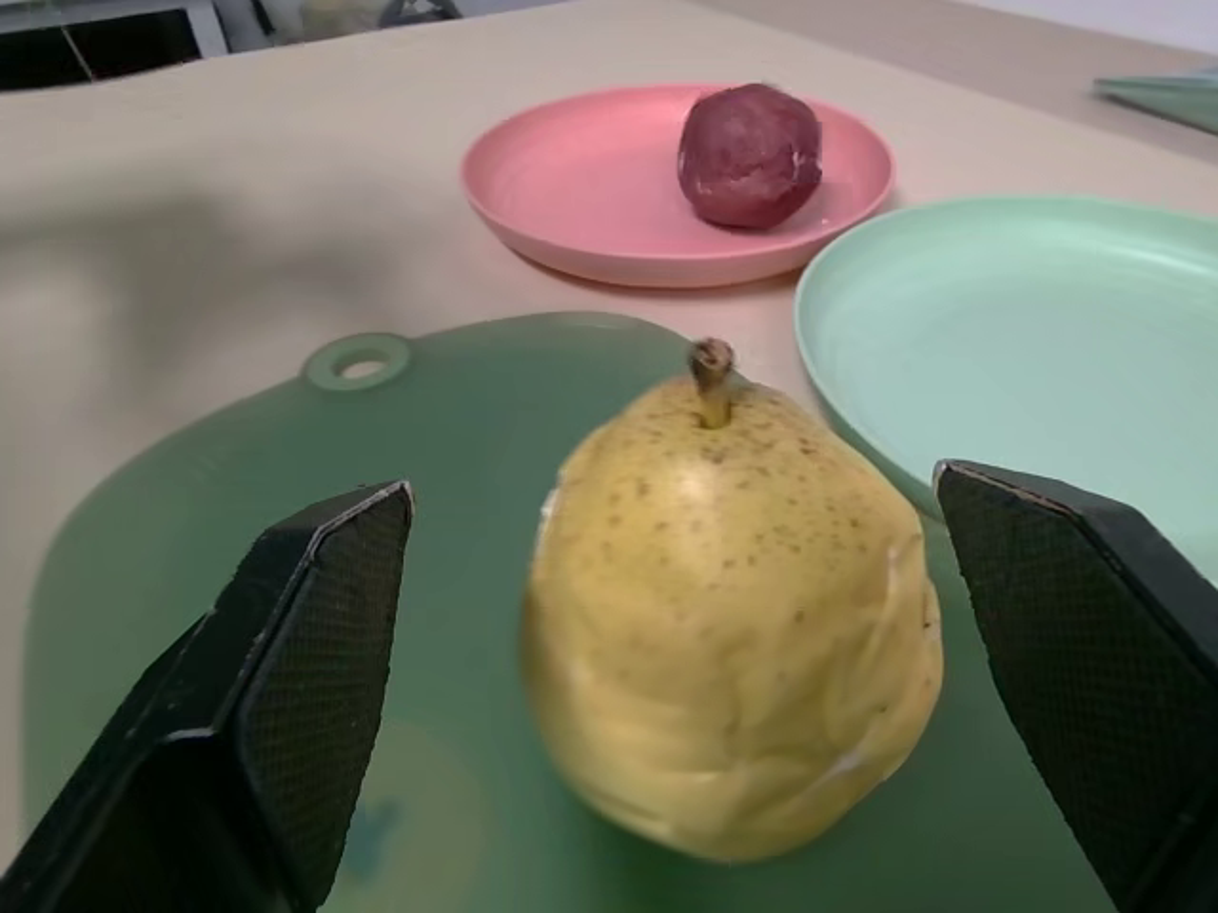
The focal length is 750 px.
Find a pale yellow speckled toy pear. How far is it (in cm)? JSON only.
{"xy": [733, 651], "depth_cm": 9.3}
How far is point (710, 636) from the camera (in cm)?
9.3
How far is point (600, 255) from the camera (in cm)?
27.7
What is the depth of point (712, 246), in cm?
31.3
